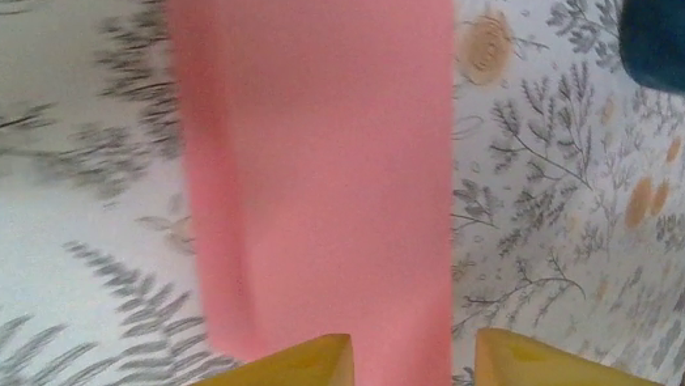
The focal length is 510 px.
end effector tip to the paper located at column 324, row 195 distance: 0.068 m
